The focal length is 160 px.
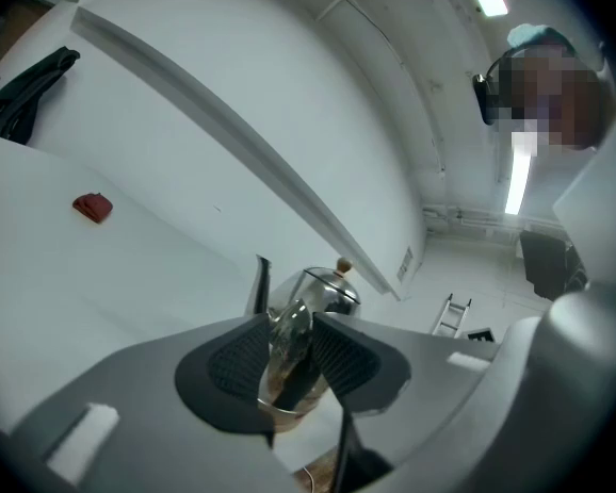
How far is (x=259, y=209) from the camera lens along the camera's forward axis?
1.045m

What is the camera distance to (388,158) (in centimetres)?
163.2

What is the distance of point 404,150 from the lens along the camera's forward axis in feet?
6.057

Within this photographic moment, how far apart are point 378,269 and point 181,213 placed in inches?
80.93

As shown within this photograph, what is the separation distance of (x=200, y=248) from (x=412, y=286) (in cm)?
344.3

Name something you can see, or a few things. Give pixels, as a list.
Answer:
- kettle [321,293]

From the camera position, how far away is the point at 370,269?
80.38 inches

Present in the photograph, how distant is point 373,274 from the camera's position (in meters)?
2.132

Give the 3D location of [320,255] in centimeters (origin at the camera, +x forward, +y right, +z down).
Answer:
(146.8, 11.3, 7.8)

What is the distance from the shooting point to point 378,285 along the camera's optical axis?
7.657 ft

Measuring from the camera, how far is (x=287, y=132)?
898mm

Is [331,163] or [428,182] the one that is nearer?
[331,163]

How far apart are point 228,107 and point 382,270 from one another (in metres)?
2.237

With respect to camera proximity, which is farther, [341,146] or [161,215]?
[341,146]

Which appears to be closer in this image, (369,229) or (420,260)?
(369,229)

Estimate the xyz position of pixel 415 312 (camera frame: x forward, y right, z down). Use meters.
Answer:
(2.583, 1.975, 1.227)

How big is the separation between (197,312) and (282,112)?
1165 mm

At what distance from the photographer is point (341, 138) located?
117.4cm
